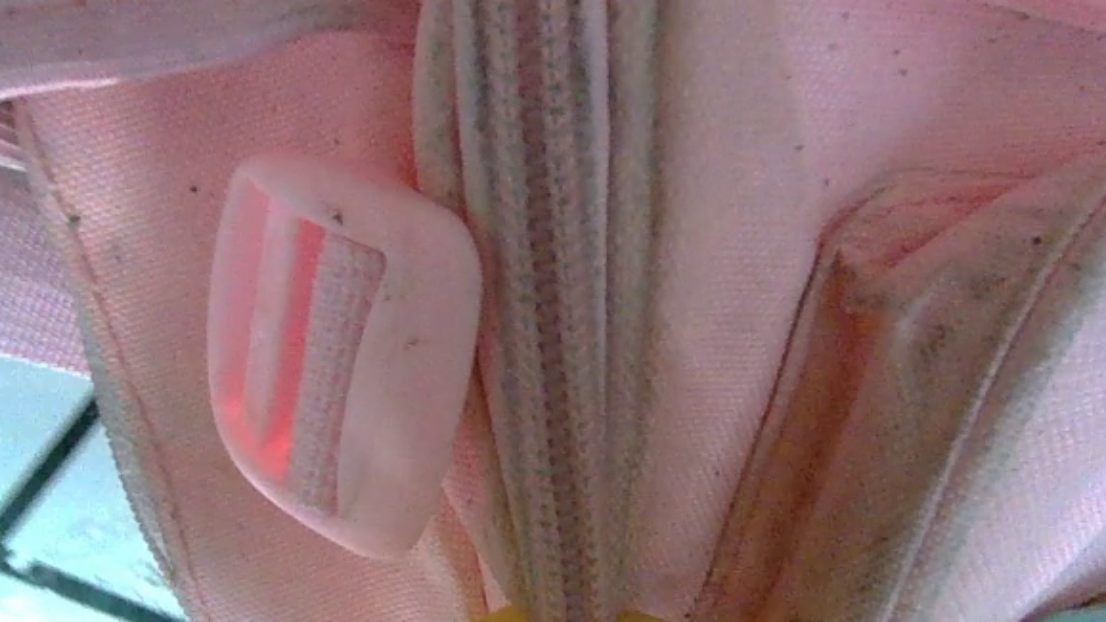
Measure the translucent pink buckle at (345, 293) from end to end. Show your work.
Physical size ≈ 4.0 cm
Endpoints: (308, 526), (366, 167)
Size in the image = √((366 - 308)² + (526 - 167)²) = 364 px
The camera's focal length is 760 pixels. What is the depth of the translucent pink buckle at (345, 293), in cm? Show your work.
Distance = focal length × physical size / size in the image = 760 × 4.0 / 364 = 8.4 cm
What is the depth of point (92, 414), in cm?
12.9
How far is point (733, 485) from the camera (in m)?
0.105
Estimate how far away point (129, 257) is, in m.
0.095
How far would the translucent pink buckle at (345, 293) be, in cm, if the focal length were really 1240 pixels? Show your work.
Distance = focal length × physical size / size in the image = 1240 × 4.0 / 364 = 13.6 cm
